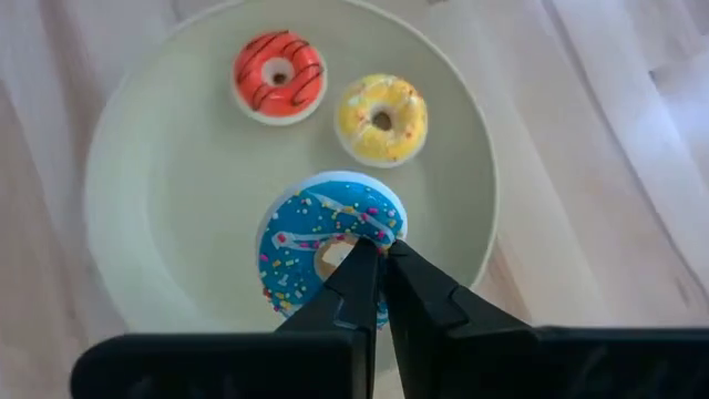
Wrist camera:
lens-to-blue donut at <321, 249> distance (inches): 4.1
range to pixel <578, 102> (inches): 8.6
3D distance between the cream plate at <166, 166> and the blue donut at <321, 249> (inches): 5.1
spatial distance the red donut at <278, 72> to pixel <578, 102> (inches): 7.0
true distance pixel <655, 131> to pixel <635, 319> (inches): 4.5
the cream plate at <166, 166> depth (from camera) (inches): 7.5
